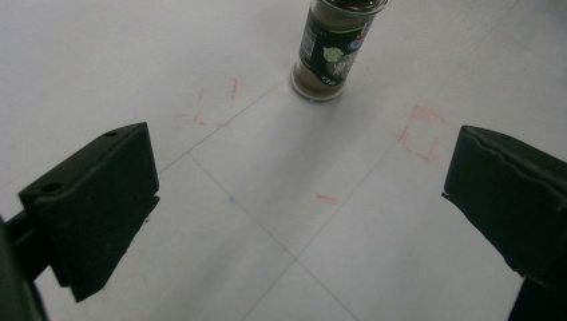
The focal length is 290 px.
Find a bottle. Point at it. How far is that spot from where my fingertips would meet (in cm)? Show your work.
Where the fingertips would meet: pixel (296, 148), depth ≈ 10.8 cm
Bottle: pixel (338, 18), depth ≈ 15.9 cm
Forward = object depth − fingertip depth = 15.9 − 10.8 = 5.1 cm
Right of the fingertips ≈ 2.6 cm
Down from the fingertips ≈ -7.4 cm
Distance = √(forward² + right² + down²) = √(5.1² + 2.6² + (-7.4)²) = 9.4 cm
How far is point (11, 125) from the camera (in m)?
0.174
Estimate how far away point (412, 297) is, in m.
0.158
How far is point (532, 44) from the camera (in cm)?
28.5
